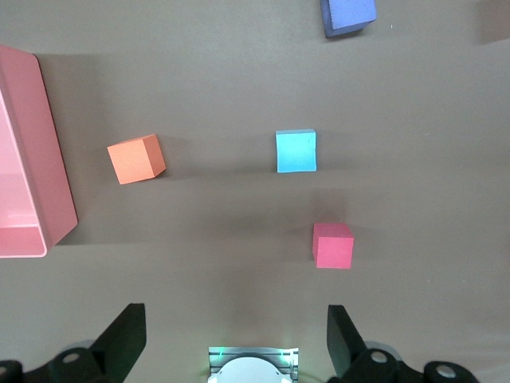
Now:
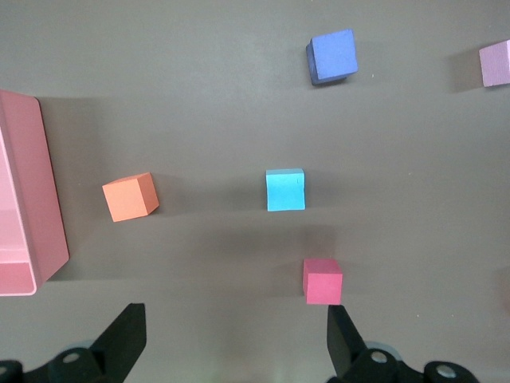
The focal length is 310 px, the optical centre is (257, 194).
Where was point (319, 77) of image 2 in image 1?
[334, 27]
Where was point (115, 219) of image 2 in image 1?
[121, 182]
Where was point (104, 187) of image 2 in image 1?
[109, 149]
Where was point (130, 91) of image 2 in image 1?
[132, 46]
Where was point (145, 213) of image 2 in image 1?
[152, 176]
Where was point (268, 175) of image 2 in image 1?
[279, 136]
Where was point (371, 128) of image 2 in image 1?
[388, 85]
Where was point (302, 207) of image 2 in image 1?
[313, 169]
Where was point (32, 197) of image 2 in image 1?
[37, 159]
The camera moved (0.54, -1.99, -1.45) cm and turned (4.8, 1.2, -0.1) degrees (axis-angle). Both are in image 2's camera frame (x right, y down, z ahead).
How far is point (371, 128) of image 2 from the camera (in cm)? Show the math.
Same point in image 1: (388, 85)
Lens distortion: small
Without the rotation = (388, 85) rotated by (-4.8, -1.2, 0.1) degrees = (377, 114)
Parallax in y = 114 - 128 = -14 px
Pixels from centre = 114 - 194 = -80 px
Depth = (focal length * move down - pixels from centre * move ahead) / parallax = (310 * (-1.99) - (-80) * (-1.45)) / (-14) = (-616.9 - 116) / (-14) = -732.9 / (-14) = 52.4 cm
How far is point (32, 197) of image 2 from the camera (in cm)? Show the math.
Same point in image 1: (37, 159)
Lens distortion: small
Without the rotation = (37, 159) rotated by (-4.8, -1.2, 0.1) degrees = (28, 184)
Parallax in y = 184 - 197 = -13 px
Pixels from centre = 184 - 194 = -10 px
Depth = (focal length * move down - pixels from centre * move ahead) / parallax = (310 * (-1.99) - (-10) * (-1.45)) / (-13) = (-616.9 - 14.5) / (-13) = -631.4 / (-13) = 48.6 cm
